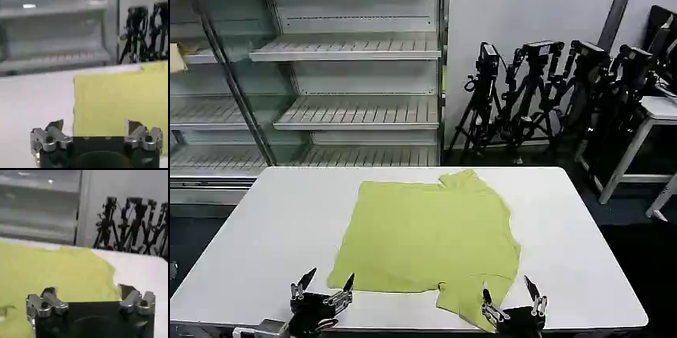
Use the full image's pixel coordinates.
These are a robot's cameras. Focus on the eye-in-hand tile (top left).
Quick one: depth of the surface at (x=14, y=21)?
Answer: Depth: 134.6cm.
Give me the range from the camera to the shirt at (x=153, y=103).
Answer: Somewhere near 40.4cm.
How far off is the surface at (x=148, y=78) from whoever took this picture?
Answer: Depth: 55.4cm.
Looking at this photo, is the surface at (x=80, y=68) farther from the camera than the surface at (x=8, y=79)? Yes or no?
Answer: yes
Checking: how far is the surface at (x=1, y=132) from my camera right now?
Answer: That's 34.8cm.
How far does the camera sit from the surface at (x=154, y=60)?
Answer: 132.5cm or so.
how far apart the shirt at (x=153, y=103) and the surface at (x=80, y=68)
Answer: That's roughly 115.7cm.
